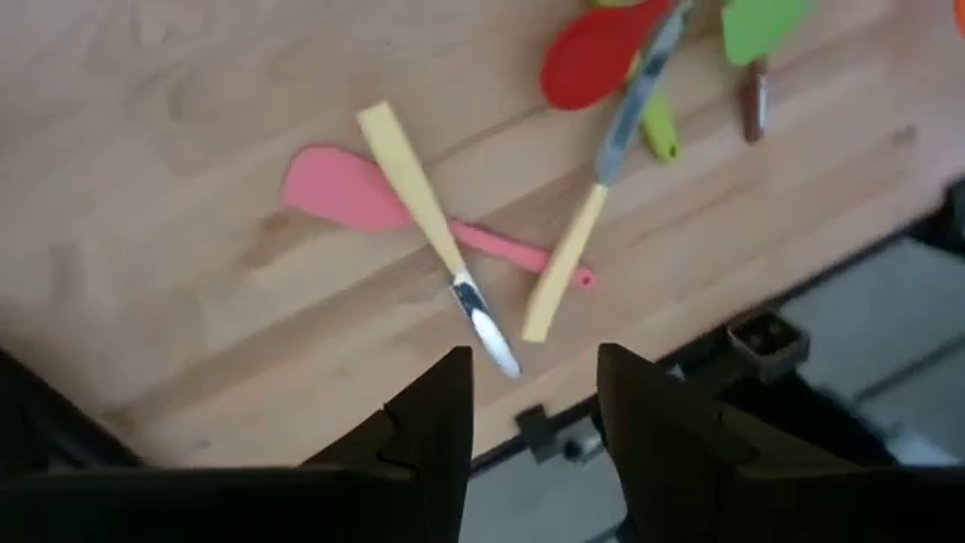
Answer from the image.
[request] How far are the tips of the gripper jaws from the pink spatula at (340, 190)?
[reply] 187 mm
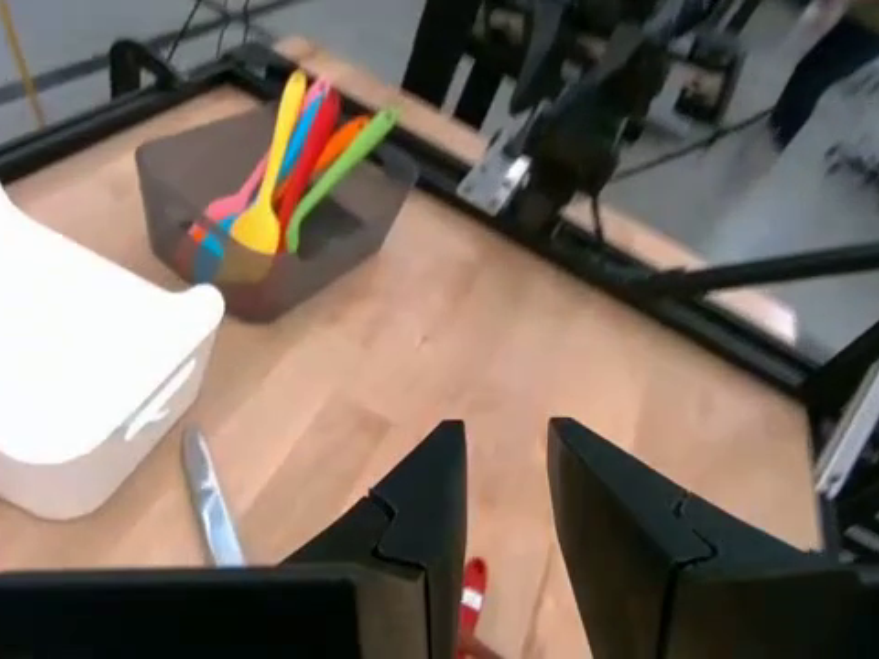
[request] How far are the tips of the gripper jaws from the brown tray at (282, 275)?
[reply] 337 mm
